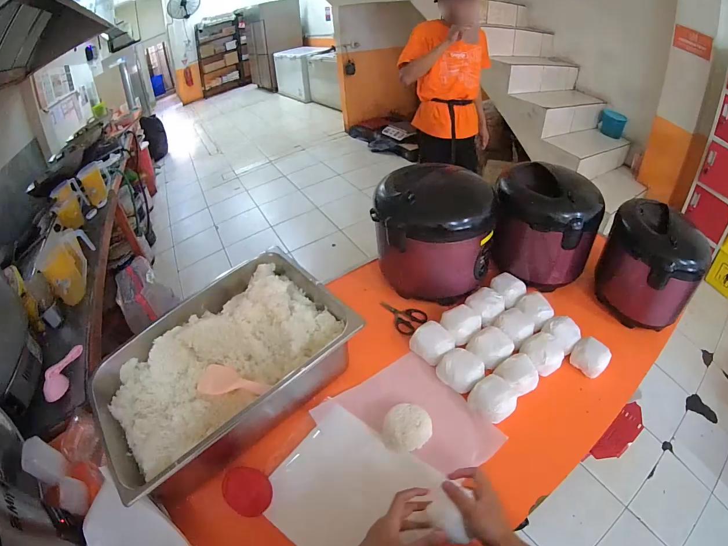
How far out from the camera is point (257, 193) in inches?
122.82

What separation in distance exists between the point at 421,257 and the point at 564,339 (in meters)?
0.343

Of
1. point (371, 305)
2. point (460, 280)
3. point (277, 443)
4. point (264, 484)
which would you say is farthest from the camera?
point (371, 305)

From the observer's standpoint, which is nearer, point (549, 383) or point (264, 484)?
point (264, 484)

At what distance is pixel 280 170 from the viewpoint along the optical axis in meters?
3.477

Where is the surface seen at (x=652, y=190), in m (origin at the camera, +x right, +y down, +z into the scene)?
(2.106, -0.676, 1.963)

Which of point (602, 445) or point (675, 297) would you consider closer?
point (675, 297)

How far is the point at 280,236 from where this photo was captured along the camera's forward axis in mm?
2481

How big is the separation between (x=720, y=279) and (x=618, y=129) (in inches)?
59.95

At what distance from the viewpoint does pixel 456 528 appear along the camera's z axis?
0.354m

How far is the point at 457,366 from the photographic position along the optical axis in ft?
2.045

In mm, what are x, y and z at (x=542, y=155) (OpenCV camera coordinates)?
(1133, -795, 2030)

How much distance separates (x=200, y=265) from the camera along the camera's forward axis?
2326 millimetres

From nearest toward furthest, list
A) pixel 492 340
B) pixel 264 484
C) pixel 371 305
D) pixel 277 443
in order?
pixel 264 484 < pixel 277 443 < pixel 492 340 < pixel 371 305

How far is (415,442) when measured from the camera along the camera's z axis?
1.787 feet

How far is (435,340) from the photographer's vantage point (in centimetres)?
66.4

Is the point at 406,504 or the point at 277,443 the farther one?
the point at 277,443

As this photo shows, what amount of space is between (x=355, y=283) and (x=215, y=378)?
44.3 centimetres

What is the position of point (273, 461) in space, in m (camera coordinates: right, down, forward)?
(-0.168, 0.321, 0.544)

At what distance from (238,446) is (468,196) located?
0.636 metres

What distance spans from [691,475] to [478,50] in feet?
7.540

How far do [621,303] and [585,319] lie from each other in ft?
0.318

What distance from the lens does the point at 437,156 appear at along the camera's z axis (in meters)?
1.724
